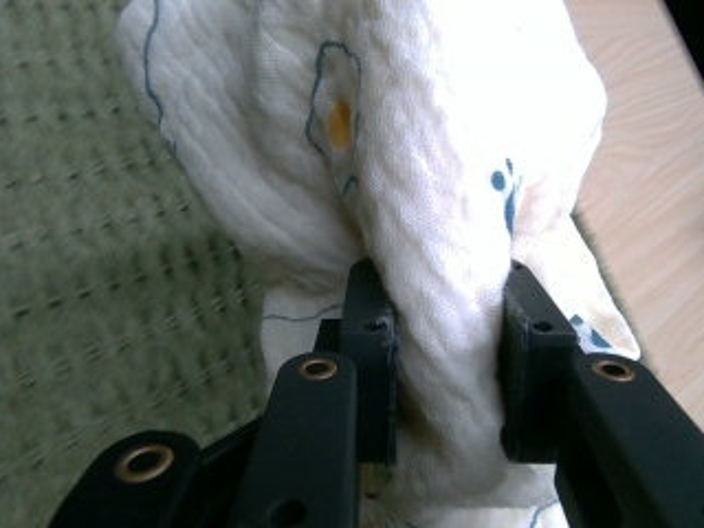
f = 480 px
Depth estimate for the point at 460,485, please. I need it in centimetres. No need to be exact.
9
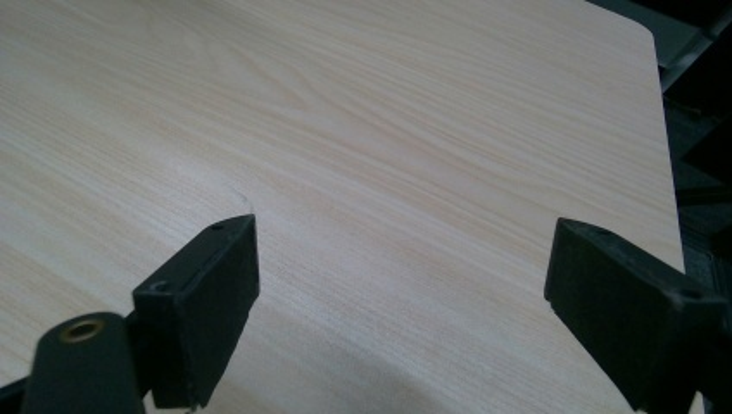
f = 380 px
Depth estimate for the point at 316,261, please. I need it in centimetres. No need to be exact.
15
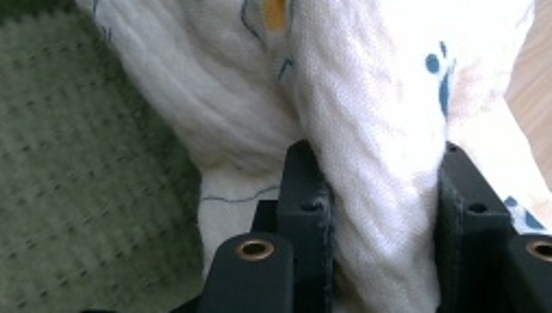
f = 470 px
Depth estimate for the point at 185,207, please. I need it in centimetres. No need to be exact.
29
